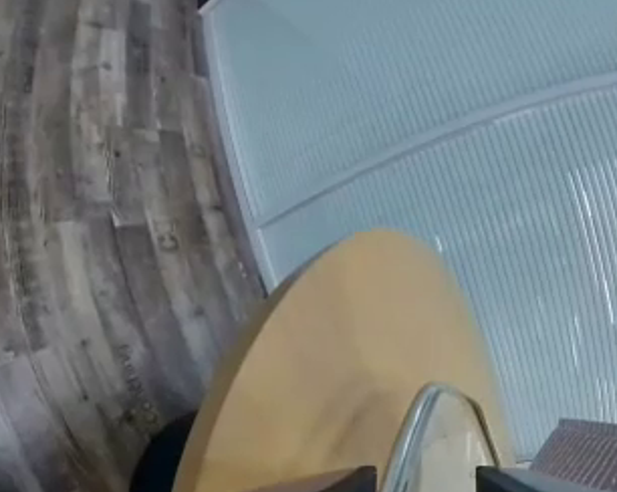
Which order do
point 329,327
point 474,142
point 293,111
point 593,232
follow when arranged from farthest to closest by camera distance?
1. point 293,111
2. point 474,142
3. point 593,232
4. point 329,327

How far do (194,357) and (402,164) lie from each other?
0.806 metres

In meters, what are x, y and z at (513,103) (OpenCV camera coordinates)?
(0.504, -0.420, 0.691)

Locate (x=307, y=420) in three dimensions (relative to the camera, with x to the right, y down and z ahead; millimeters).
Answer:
(-6, 104, 170)

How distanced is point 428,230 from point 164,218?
2.541ft

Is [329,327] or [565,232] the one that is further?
[565,232]

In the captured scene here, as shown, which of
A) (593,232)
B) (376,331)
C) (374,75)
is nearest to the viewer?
(376,331)

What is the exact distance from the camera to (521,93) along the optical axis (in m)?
0.677

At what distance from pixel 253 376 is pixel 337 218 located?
2.853ft

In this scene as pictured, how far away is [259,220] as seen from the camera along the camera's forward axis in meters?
1.188

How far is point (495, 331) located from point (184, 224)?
991mm

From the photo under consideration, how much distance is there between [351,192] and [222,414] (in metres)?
0.893

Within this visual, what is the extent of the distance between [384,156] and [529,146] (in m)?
0.413

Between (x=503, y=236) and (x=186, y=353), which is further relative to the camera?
(x=186, y=353)

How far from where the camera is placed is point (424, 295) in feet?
1.356

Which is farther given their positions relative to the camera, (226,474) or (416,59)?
(416,59)

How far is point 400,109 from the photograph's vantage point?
2.890ft

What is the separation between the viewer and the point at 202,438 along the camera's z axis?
127 millimetres

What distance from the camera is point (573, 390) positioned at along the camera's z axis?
1.836ft

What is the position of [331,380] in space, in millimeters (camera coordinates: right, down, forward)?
(12, 92, 201)

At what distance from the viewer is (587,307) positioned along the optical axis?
0.561 meters

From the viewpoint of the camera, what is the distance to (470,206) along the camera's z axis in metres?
0.766

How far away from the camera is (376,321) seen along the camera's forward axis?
277mm
